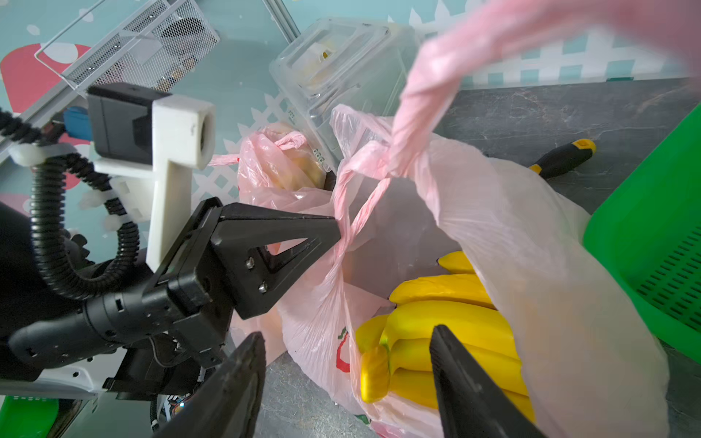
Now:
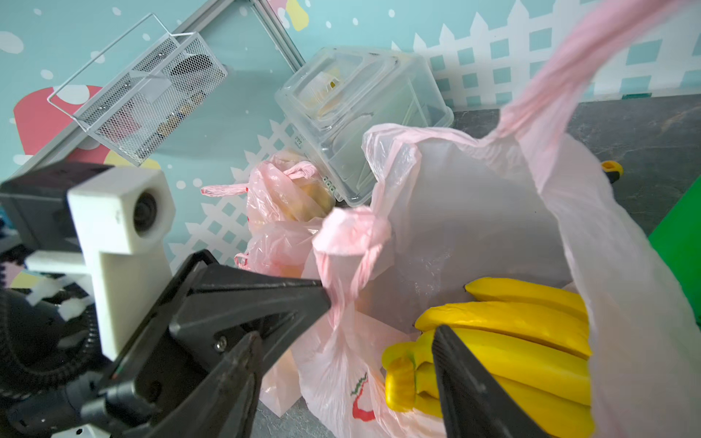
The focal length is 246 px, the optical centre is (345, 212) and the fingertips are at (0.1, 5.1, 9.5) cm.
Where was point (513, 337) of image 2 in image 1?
[478, 306]
